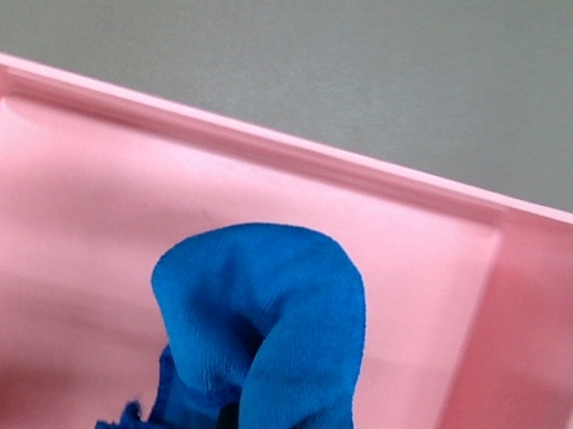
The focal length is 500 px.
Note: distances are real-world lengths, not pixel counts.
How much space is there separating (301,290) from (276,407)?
41 mm

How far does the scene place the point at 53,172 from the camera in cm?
27.6

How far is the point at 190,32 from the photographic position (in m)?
0.275

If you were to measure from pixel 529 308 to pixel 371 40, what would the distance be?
169 millimetres

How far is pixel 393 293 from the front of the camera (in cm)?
29.9

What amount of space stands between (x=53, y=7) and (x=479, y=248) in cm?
27.5

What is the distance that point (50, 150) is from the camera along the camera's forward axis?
0.275 m

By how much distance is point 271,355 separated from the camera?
0.490 feet

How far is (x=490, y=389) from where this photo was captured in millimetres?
271

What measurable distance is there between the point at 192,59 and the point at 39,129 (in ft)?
0.299

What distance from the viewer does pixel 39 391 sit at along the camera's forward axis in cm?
29.0

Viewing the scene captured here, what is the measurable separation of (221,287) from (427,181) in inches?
3.70

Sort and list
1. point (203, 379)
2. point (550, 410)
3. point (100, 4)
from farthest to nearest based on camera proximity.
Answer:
point (100, 4) → point (550, 410) → point (203, 379)

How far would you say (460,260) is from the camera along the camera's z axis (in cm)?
29.9

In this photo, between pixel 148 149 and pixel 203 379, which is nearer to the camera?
pixel 203 379

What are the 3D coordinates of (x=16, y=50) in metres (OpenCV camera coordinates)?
(-0.144, -0.087, 0.270)

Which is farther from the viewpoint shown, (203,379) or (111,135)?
(111,135)

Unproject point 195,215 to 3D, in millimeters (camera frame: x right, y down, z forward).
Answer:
(-51, 1, 284)

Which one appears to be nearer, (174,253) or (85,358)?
(174,253)

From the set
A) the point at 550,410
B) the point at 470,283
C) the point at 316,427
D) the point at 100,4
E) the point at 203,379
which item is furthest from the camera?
the point at 470,283

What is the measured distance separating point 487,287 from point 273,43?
190 mm

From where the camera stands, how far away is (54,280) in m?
0.283

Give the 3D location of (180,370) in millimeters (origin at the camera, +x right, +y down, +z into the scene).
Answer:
(-36, 54, 168)
